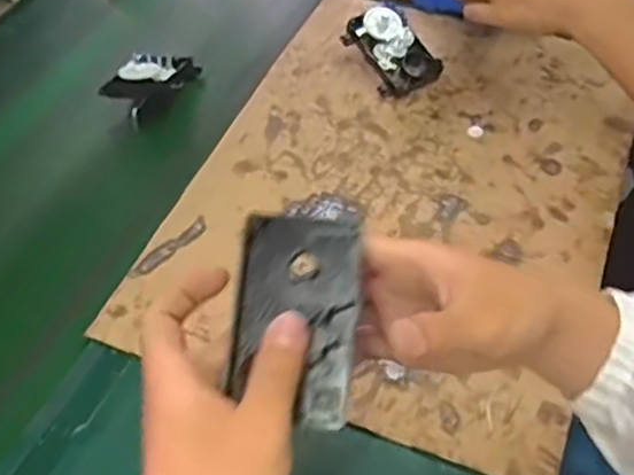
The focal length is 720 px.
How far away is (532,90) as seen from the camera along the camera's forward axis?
748 millimetres

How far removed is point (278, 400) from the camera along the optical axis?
0.335m

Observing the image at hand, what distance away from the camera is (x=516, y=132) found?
2.322 ft

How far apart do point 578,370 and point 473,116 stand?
37.4cm

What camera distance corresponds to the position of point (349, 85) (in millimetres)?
771

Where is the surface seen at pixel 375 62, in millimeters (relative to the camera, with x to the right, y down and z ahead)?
(63, -190, 763)

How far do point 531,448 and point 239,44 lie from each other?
1.049m

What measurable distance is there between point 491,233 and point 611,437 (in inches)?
9.47

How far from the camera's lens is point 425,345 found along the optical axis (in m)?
0.343

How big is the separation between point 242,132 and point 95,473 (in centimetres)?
35.3

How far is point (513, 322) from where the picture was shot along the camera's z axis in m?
0.361

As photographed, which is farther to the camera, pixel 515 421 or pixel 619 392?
pixel 515 421

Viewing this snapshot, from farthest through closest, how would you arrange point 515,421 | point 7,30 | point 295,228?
point 7,30, point 515,421, point 295,228

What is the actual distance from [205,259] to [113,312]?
8.5 centimetres

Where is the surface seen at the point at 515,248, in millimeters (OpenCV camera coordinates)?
(173, 10, 616)

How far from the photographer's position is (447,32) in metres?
0.820

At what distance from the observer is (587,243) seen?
61.5 cm

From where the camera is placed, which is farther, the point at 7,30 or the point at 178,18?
the point at 178,18

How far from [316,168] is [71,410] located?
300mm

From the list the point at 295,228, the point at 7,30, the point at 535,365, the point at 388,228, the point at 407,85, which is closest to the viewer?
the point at 295,228

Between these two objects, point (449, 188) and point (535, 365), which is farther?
point (449, 188)

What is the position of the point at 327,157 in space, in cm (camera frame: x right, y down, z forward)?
(1.1, -7.9, 70.5)

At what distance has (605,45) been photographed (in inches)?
23.88
